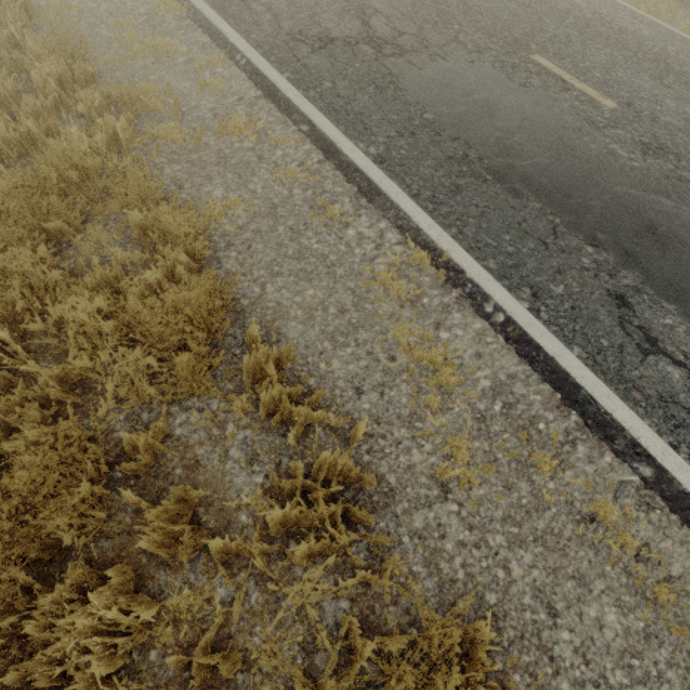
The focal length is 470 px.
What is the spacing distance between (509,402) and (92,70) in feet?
20.2

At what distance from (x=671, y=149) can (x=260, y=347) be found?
227 inches

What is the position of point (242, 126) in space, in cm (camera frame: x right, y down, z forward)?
(-120, -257, 562)

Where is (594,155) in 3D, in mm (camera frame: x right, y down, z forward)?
(2974, -2261, 5657)

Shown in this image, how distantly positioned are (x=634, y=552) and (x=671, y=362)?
5.55 feet

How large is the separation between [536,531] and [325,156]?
14.4 ft

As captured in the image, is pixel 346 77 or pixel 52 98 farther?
pixel 346 77

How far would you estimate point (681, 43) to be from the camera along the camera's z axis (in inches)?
314

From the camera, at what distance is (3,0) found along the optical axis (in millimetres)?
6340

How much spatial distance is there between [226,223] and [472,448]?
3.18 meters

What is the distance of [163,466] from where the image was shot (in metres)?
3.39

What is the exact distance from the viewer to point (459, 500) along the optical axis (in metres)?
3.44

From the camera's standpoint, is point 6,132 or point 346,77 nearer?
point 6,132

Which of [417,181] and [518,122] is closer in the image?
[417,181]

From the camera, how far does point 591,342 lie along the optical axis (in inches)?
164

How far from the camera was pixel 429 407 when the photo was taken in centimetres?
385

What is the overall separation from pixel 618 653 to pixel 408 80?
6.43 m

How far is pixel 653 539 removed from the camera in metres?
3.38

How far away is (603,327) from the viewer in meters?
4.25

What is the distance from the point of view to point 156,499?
129 inches

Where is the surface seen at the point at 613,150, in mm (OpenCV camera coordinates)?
(3255, -2351, 5746)

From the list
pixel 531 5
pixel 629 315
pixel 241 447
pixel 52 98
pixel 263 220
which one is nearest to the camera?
pixel 241 447

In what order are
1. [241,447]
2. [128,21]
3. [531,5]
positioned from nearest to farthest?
[241,447] → [128,21] → [531,5]
